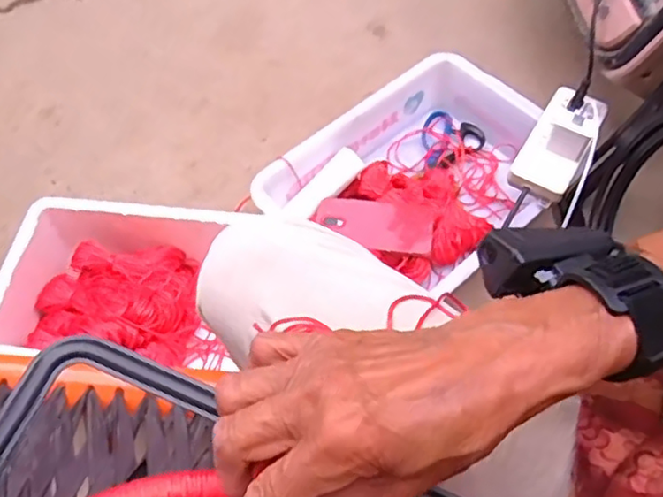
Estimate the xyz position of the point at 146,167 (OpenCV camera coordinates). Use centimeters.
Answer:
(-30.0, -13.1, 102.2)

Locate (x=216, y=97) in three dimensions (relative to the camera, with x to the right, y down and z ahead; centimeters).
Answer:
(-20.3, -26.6, 111.4)

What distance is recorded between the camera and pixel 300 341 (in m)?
0.303

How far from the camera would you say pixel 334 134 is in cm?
95.0

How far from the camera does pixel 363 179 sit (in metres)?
0.924

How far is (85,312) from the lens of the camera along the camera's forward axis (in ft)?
2.436

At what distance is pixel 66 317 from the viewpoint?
0.757 metres

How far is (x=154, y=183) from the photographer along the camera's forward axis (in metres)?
0.995

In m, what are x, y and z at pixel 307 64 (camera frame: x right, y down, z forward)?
(-0.045, -0.342, 1.177)

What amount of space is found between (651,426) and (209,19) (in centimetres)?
109.4

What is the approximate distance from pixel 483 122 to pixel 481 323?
2.642 feet

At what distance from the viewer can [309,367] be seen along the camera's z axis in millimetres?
278

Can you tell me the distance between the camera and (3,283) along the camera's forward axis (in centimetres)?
72.3

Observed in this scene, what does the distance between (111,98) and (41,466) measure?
792mm

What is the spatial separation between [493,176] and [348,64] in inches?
14.46

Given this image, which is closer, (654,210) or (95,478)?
(95,478)

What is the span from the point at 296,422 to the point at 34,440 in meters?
0.282

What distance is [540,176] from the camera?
91.3cm

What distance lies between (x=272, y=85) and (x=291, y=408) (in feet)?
3.129

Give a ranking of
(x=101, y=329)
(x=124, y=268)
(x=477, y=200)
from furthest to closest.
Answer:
(x=477, y=200) → (x=124, y=268) → (x=101, y=329)

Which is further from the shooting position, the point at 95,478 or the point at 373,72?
the point at 373,72

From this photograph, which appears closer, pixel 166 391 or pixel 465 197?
pixel 166 391

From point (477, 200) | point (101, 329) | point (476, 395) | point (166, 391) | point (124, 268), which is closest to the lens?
point (476, 395)
